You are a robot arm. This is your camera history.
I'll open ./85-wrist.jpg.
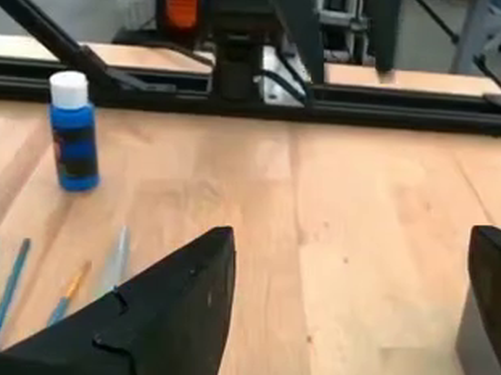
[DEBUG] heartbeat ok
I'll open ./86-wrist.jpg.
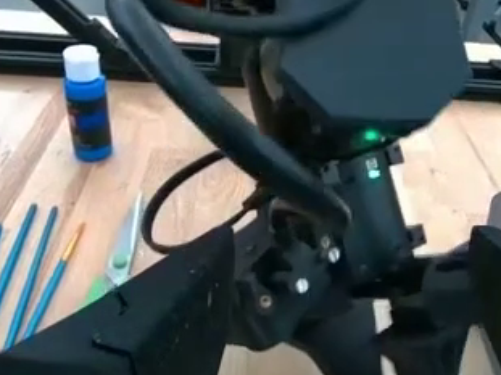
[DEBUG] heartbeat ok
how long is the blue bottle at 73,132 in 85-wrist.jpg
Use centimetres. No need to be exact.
around 10 cm
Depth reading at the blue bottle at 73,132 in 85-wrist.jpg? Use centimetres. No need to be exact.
41 cm, roughly.
